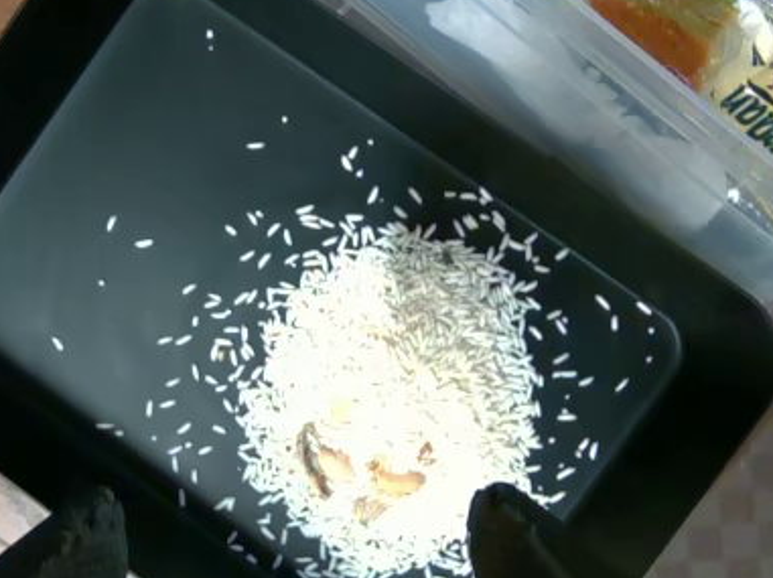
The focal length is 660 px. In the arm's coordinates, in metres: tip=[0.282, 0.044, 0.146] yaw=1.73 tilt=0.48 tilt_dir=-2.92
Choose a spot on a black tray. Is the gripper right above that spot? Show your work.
Black tray: at (167, 86)
Going straight down, the gripper lands at: (300, 388)
Offset right in the picture: about -0.051 m
Offset up in the picture: about 0.115 m
Picture right, in the arm's axes = (cos(yaw), sin(yaw)) = (cos(1.73), sin(1.73)) = (-0.159, 0.987)
Picture up, in the arm's axes = (-sin(yaw), cos(yaw)) = (-0.987, -0.159)
Move = offset right * picture right + offset up * picture up = -0.051 * (-0.159, 0.987) + 0.115 * (-0.987, -0.159) = (-0.105, -0.069) m
New position = tip + move = (0.282, 0.044) + (-0.105, -0.069) = (0.177, -0.025) m
Length of the move = sqrt((-0.105)^2 + (-0.069)^2) = 0.126 m
Lined up (within 0.02 m)? 0.126 >= 0.02, so no
